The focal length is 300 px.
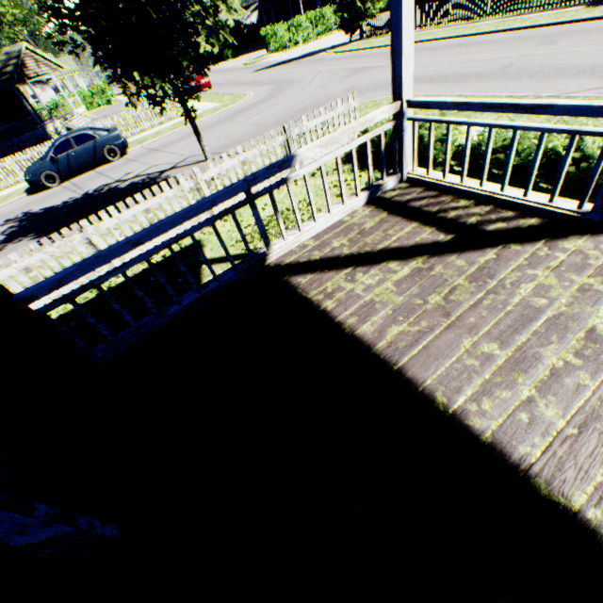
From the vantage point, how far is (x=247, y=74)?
27453mm

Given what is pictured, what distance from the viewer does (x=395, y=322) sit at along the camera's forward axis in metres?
2.82

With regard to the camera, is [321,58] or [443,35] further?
[321,58]

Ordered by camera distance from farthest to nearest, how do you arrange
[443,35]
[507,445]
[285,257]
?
[443,35], [285,257], [507,445]

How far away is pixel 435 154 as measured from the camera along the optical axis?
20.6ft

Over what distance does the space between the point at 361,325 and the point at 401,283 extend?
2.26ft

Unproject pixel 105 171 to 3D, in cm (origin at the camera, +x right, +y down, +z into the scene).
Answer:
(-927, -618, 1429)

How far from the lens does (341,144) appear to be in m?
8.56

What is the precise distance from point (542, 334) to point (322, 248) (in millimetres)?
2438

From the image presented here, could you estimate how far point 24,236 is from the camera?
10320 mm

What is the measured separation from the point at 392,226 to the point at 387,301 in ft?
4.39

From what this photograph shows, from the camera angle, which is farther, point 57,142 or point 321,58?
point 321,58

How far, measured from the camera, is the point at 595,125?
6.18m

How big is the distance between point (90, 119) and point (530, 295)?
4228 centimetres

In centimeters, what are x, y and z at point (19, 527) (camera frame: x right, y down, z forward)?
(-143, 114, 153)

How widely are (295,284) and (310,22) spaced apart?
153 feet

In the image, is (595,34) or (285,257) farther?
(595,34)

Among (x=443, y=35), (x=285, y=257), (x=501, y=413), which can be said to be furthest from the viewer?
(x=443, y=35)

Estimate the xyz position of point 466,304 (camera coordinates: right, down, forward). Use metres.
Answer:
(1.52, 0.03, 2.76)

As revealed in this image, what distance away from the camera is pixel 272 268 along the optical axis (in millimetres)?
3891

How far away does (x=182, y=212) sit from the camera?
3.09 metres

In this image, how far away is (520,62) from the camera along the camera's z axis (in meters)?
10.6

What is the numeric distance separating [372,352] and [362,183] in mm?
5573
